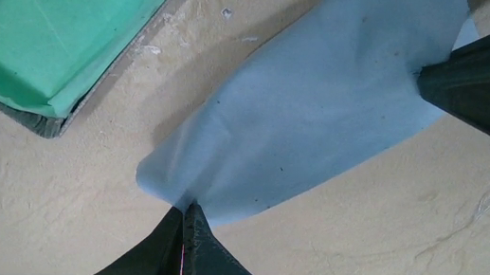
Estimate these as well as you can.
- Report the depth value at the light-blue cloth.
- 5.3in
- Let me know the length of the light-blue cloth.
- 5.0in
